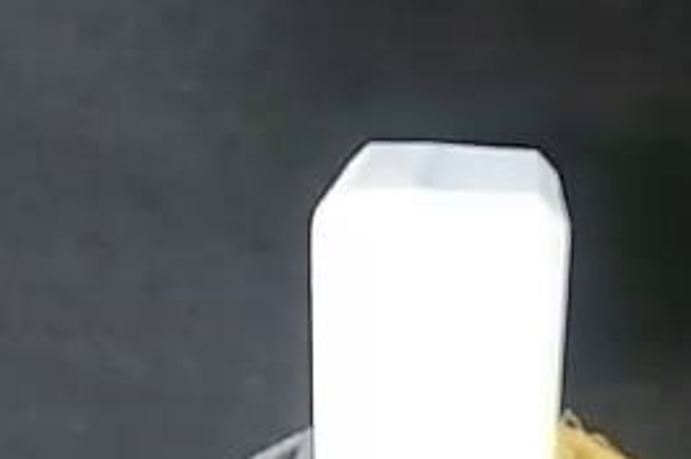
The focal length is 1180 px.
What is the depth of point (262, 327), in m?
0.140
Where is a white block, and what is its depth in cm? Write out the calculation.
Position in the image: (439, 241)
Edge pixels: (316, 438), (554, 438)
Span in pixels = 554 − 316 = 238 px
Actual span ≈ 2.2 cm
Distance from the camera = focal length × actual span / span in pixels = 1180 × 2.2 / 238 = 10.9 cm
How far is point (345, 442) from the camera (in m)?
0.107
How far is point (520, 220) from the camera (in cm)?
9.9
